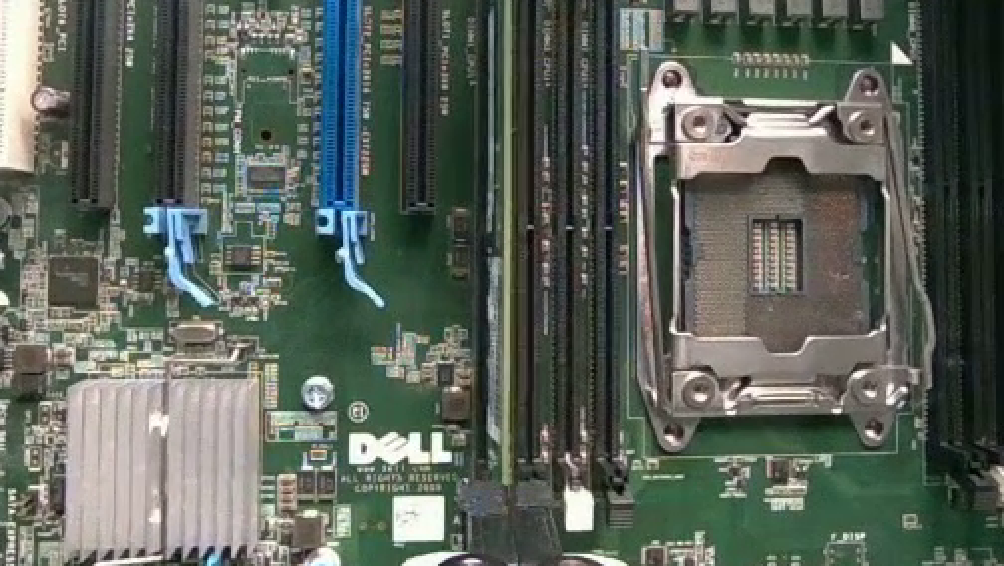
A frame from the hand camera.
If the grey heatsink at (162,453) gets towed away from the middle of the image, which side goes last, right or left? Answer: right
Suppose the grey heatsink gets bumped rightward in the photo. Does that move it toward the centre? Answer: yes
